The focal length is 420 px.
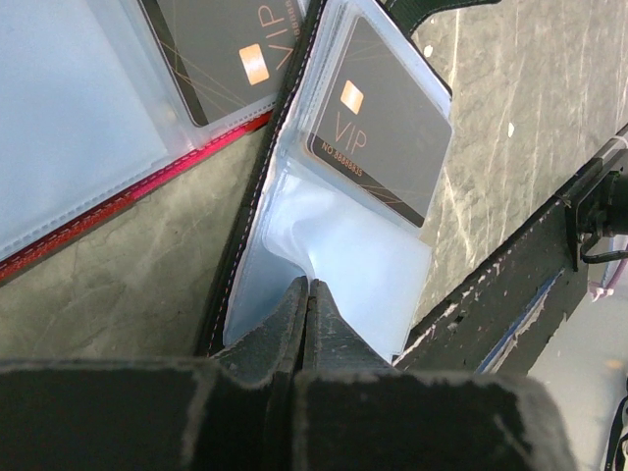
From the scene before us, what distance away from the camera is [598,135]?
42.3 cm

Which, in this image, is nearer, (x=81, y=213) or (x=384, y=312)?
(x=81, y=213)

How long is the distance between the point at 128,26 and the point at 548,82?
0.32 meters

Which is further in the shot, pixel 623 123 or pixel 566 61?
pixel 623 123

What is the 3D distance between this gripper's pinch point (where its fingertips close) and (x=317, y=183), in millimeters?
37

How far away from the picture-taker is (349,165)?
0.529ft

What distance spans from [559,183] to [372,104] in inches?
10.59

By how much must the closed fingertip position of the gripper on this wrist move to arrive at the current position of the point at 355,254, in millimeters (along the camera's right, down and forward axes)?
(18, -11, 23)

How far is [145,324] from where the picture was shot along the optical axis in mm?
129

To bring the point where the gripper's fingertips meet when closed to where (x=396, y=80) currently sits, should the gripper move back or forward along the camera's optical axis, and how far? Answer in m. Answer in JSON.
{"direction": "forward", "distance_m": 0.024}

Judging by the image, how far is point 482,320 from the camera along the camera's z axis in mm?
279

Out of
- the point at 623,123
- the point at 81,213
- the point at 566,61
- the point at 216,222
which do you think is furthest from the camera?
the point at 623,123

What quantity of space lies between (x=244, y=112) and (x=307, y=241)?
5.1cm

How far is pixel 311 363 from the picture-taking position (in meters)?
0.08

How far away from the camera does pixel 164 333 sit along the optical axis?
0.436 feet

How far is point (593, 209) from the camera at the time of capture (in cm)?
39.5

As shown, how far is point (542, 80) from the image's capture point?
1.020 ft

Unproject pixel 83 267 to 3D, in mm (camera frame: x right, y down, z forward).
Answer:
(-62, 9, 116)

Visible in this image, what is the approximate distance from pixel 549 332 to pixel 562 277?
0.05 metres

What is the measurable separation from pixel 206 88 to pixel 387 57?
79 millimetres

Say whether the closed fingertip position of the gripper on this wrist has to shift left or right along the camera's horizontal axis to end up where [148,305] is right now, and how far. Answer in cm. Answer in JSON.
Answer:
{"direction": "left", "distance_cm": 4.9}

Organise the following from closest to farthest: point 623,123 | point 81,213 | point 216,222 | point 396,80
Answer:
point 81,213 → point 216,222 → point 396,80 → point 623,123

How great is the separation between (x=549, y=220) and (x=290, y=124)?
29.0 cm

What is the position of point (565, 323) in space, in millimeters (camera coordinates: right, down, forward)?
(242, 85, 396)

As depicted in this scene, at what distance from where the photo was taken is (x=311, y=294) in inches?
4.94

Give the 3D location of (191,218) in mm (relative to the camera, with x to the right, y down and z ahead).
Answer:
(-38, -5, 135)
